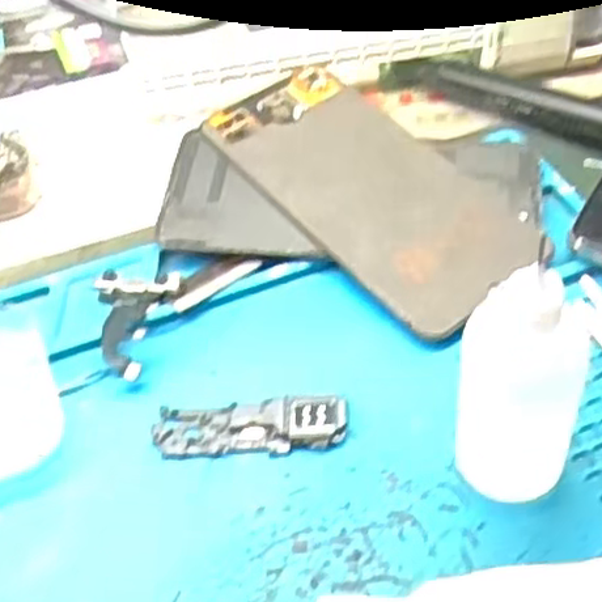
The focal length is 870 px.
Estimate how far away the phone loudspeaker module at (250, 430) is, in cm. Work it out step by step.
Endpoints: (152, 429), (348, 424)
Actual size ≈ 6.5 cm
Size in pixels = √((348 − 152)² + (429 − 424)²) = 196 px
Distance = focal length × actual size / size in pixels = 870 × 6.5 / 196 = 28.9 cm
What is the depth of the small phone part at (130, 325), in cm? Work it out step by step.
Endpoints: (133, 279), (133, 382)
Actual size ≈ 3.7 cm
Size in pixels = 382 − 279 = 103 px
Distance = focal length × actual size / size in pixels = 870 × 3.7 / 103 = 31.3 cm
